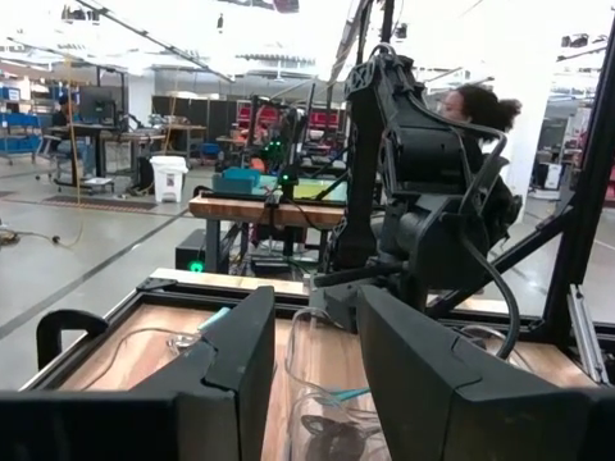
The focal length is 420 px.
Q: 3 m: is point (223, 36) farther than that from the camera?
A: Yes.
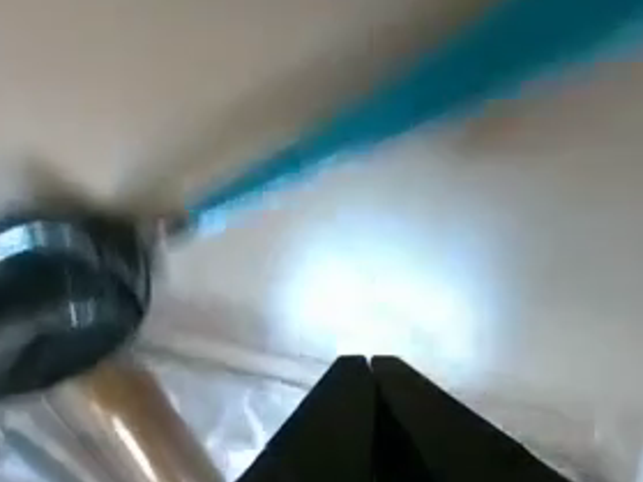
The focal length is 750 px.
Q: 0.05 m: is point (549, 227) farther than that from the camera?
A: Yes.
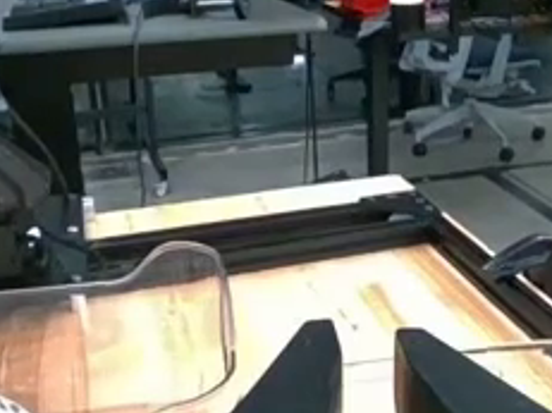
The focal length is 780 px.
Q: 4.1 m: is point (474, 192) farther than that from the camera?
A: No.
